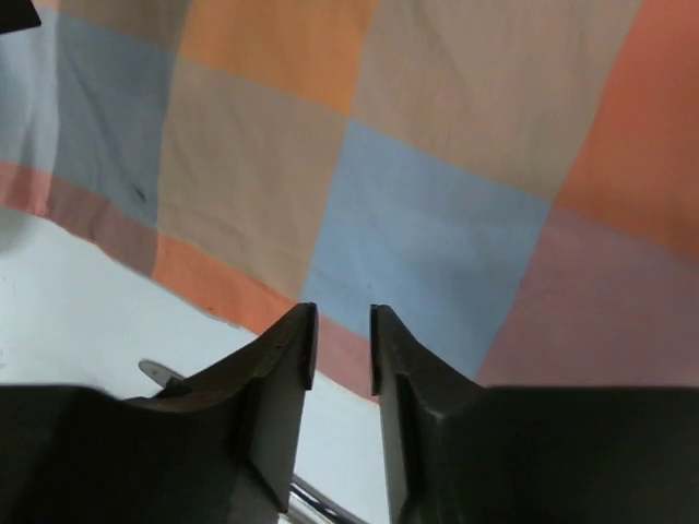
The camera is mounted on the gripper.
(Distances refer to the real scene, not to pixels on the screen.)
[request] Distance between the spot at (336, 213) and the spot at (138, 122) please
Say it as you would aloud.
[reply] Five inches
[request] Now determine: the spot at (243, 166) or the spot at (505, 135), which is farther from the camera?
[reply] The spot at (243, 166)
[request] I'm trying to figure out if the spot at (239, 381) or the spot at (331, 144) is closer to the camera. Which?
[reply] The spot at (239, 381)
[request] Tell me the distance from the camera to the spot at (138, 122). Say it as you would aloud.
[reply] Ten inches
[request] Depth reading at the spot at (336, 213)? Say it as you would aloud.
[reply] Nine inches
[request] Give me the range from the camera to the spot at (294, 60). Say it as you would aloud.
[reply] Eight inches
